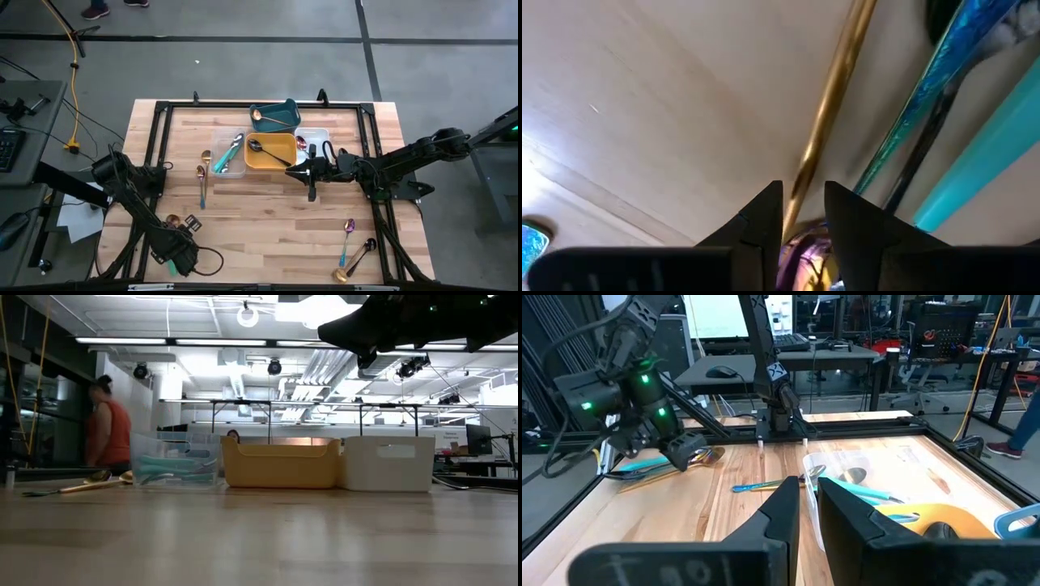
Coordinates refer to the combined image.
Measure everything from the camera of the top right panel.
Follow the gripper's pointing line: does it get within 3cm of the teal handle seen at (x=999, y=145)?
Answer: no
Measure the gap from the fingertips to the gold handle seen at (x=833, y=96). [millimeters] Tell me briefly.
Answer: The distance from the fingertips to the gold handle seen at (x=833, y=96) is 41mm.
